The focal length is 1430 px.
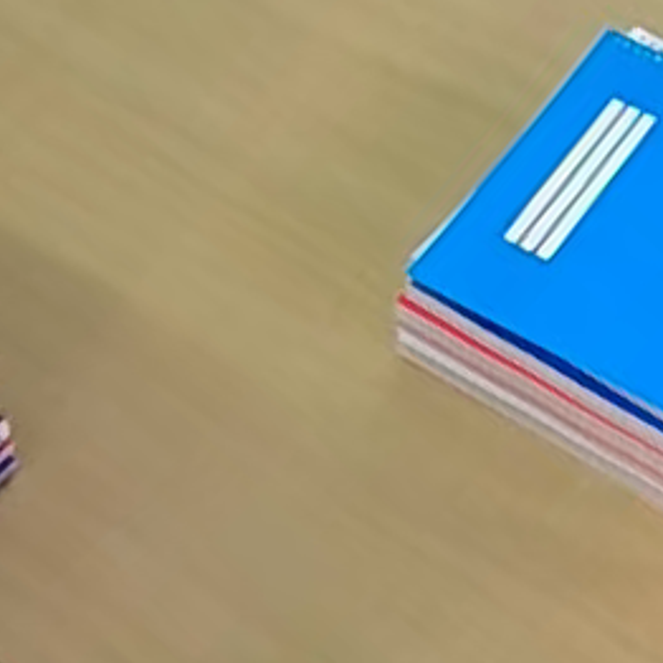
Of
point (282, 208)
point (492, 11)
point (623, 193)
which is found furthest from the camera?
point (492, 11)

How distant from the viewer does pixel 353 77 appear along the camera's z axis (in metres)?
0.857

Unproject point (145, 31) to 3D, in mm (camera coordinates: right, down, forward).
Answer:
(-112, -183, 894)

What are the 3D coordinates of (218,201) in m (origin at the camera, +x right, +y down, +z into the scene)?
(-0.063, -0.074, 0.822)

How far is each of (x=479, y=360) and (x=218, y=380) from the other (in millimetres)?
141

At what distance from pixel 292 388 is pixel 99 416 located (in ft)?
0.325

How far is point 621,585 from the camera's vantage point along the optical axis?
661 millimetres

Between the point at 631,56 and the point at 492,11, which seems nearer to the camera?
the point at 631,56

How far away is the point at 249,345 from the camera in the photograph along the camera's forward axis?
0.769 metres

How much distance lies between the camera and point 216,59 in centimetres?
87.5

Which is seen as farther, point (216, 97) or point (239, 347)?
point (216, 97)

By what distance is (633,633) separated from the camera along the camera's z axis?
0.644 m

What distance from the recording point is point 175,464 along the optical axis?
0.730 metres

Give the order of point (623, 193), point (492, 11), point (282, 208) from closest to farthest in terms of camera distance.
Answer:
point (623, 193), point (282, 208), point (492, 11)

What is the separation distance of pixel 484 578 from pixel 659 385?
123 mm

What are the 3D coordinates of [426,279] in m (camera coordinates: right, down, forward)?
(0.047, -0.026, 0.710)

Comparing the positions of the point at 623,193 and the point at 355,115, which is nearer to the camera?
the point at 623,193

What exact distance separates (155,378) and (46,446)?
0.216 feet

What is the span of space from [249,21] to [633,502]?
0.391 metres

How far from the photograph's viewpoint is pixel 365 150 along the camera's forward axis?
823 mm

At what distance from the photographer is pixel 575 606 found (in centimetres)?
65.4

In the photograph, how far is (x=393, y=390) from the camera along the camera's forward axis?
745 millimetres

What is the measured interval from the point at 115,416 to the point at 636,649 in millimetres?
290
